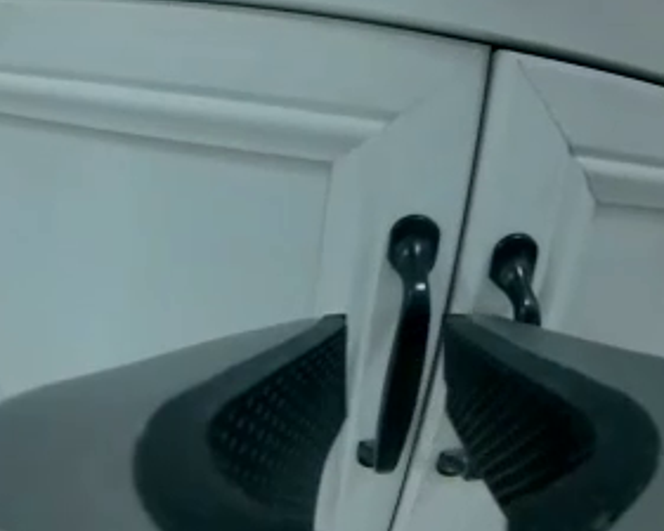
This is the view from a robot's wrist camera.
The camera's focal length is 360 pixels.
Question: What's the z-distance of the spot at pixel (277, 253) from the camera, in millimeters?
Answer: About 139 millimeters.

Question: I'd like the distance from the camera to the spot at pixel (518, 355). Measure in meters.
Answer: About 0.091 meters.

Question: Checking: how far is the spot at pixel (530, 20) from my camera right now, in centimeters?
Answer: About 8.6 centimeters.

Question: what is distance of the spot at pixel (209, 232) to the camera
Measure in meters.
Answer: About 0.142 meters.

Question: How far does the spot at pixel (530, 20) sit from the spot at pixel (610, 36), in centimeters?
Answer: About 3.4 centimeters.

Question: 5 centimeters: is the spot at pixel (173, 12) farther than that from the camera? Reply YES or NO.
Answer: YES.

